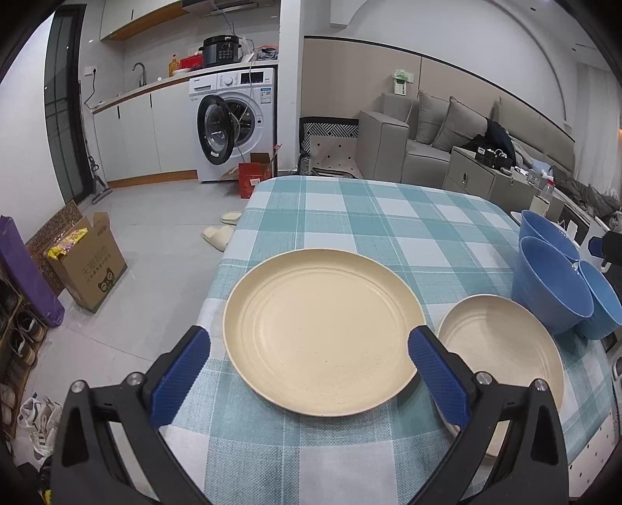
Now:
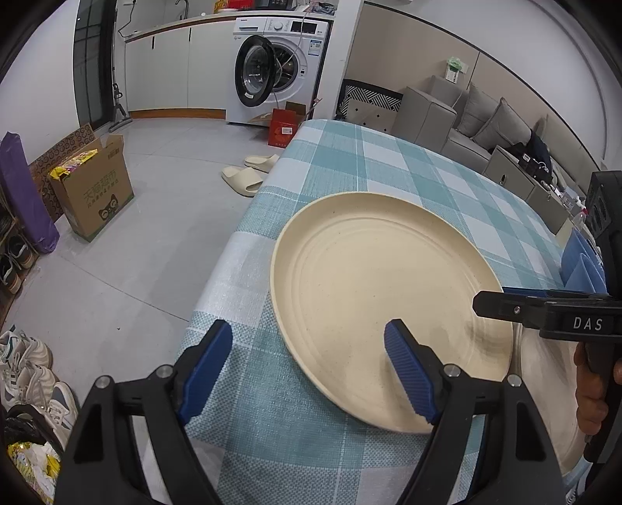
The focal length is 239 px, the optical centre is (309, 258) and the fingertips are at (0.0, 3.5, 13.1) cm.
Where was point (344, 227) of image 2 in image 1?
[280, 281]
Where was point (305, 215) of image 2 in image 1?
[246, 280]
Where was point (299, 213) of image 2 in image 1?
[242, 279]
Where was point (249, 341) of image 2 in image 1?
[219, 369]
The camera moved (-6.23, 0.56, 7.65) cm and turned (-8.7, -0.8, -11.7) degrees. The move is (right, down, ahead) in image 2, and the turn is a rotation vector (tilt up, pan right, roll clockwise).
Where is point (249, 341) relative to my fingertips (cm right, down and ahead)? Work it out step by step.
Same point in image 1: (219, 369)
Lens distortion: too large to triangulate
Depth ≈ 13.2 cm
Right of the camera ≈ -3.5 cm
Down from the camera ≈ 4.9 cm
From the fingertips = (right, down, depth) - fingertips = (-3.5, 4.9, 13.2) - (0.0, 3.5, 13.1) = (-3.5, 1.4, 0.1) cm
Is that point where the fingertips would close? maybe
